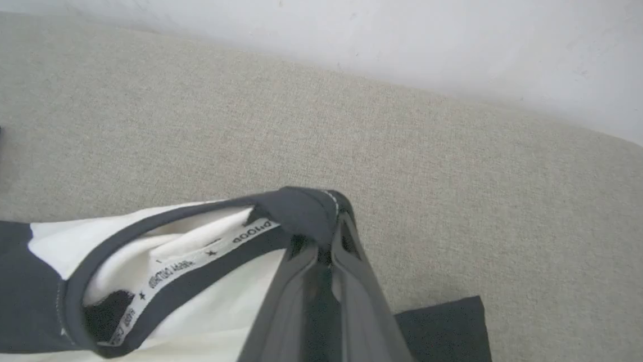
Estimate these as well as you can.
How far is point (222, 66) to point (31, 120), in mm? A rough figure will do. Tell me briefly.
approx 209 mm
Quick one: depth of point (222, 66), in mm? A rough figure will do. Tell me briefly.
About 338 mm.
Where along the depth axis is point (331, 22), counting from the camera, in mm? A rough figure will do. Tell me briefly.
About 401 mm from the camera.
